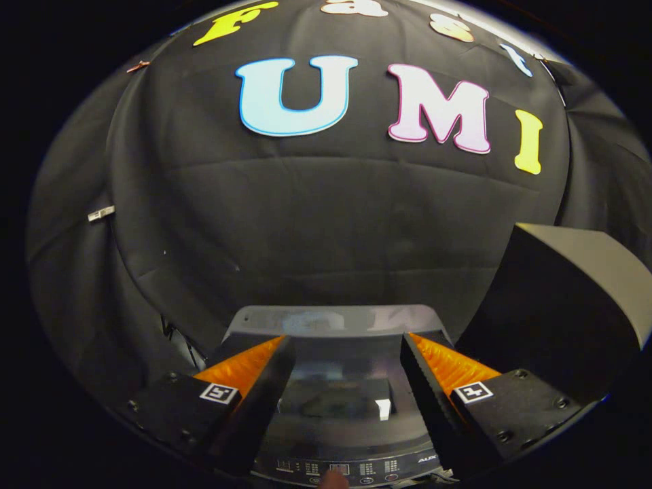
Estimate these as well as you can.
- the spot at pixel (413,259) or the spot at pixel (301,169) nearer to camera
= spot at pixel (301,169)
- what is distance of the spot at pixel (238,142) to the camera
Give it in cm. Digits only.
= 45.7
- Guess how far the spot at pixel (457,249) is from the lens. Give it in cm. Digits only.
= 57.3
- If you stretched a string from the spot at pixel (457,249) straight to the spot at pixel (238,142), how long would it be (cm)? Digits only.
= 70.0
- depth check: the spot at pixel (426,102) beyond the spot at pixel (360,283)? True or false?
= False
